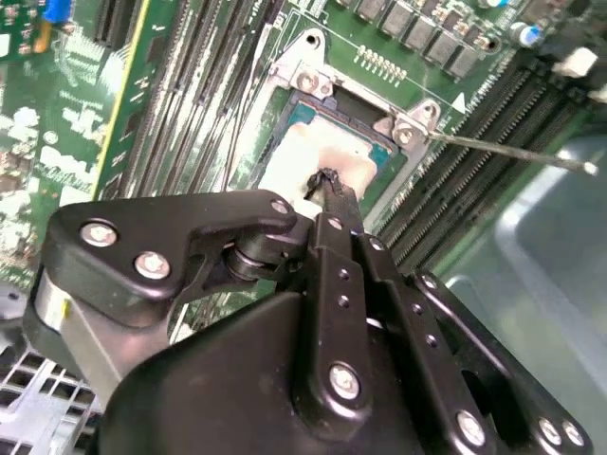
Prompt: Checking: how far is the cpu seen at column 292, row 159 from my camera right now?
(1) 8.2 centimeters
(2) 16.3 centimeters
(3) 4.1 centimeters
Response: 2

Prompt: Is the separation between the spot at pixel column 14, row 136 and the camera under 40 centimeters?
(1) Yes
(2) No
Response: 1

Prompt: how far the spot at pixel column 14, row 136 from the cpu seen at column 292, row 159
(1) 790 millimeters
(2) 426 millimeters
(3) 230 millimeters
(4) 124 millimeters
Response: 4

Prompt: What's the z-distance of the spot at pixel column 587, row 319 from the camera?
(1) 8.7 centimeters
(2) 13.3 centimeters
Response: 2

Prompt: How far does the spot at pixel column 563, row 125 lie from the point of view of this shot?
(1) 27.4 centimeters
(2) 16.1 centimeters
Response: 2

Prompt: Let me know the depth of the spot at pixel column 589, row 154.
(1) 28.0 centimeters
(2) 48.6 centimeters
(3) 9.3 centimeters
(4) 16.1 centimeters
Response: 4

